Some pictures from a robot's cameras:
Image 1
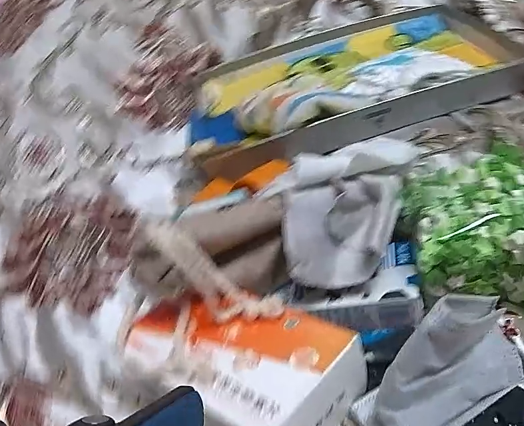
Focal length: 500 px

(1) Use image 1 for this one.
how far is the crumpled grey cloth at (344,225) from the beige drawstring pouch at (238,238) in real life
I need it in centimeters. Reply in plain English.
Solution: A straight line from the beige drawstring pouch at (238,238) to the crumpled grey cloth at (344,225) would be 6.2 cm long.
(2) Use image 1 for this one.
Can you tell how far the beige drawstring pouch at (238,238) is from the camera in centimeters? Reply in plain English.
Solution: The distance from the camera to the beige drawstring pouch at (238,238) is 28.3 cm.
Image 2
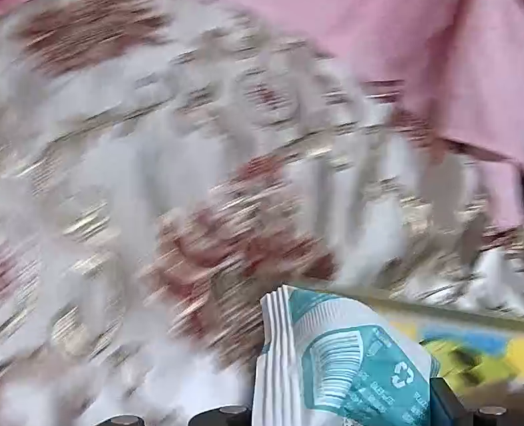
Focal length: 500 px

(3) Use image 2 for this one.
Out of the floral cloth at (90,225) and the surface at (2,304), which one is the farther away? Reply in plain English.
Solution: Given the floral cloth at (90,225) and the surface at (2,304), the farther one from the lens is the floral cloth at (90,225).
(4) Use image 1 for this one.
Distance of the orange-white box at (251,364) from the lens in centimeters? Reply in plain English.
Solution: The scene depth at the orange-white box at (251,364) is 23.9 cm.
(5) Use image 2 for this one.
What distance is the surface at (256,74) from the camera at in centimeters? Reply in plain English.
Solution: The depth of the surface at (256,74) is 48.4 cm.
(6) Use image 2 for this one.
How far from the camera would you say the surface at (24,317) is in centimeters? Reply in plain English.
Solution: The surface at (24,317) sits 30.1 cm from the camera.
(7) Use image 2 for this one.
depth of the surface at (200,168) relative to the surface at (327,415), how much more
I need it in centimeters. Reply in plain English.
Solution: Behind the surface at (327,415), at a greater camera distance, sits the surface at (200,168), by 29.2 cm.
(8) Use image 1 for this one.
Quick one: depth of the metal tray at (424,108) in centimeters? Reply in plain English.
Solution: The range from the camera to the metal tray at (424,108) is 45.1 cm.
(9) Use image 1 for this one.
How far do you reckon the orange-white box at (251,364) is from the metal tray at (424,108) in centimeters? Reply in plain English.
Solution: The straight-line distance between the orange-white box at (251,364) and the metal tray at (424,108) is 31.7 cm.
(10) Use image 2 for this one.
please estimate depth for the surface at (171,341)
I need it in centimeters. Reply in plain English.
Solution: Relative to the camera, the surface at (171,341) sits at a depth of 35.2 cm.
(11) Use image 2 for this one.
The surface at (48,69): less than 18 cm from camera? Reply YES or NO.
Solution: NO.
